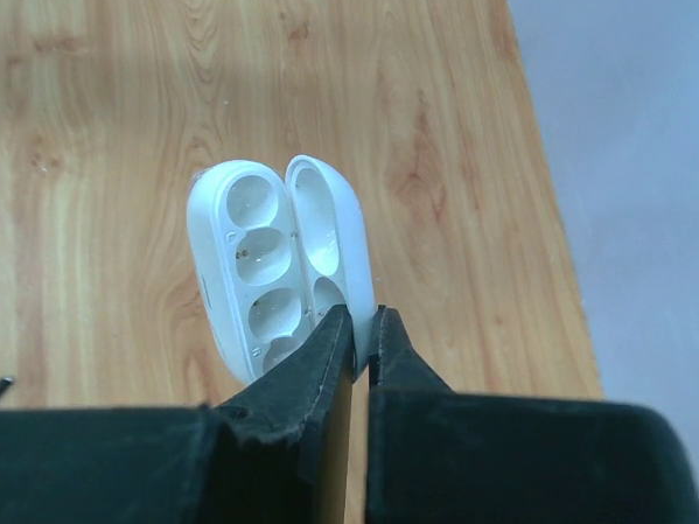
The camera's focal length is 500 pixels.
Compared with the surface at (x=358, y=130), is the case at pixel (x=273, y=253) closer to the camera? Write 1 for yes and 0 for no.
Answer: 1
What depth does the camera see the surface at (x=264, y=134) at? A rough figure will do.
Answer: 40 cm
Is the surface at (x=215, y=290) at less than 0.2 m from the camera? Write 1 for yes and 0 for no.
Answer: 1
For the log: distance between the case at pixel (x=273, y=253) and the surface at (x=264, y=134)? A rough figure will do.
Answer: 28 cm
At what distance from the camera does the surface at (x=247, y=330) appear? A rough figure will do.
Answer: 13 cm
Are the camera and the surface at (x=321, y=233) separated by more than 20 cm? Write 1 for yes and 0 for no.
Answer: 0
